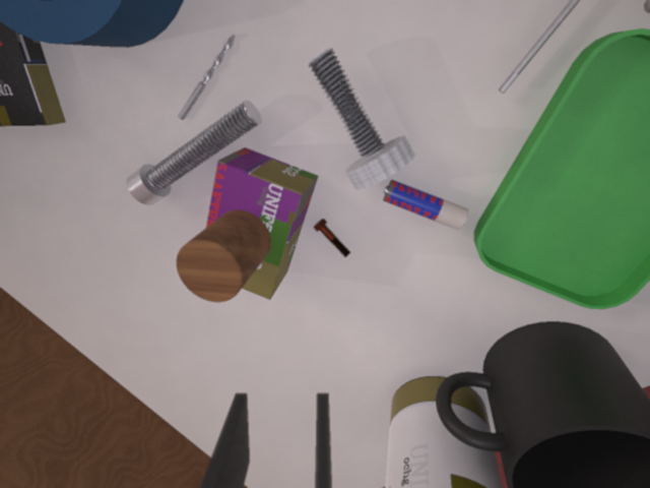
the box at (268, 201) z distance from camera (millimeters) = 216
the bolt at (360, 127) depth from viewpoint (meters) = 0.202
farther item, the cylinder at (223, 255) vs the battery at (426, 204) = battery
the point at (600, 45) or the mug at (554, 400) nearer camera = point at (600, 45)
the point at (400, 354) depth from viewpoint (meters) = 0.292
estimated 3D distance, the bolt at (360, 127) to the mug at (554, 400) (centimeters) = 18.0
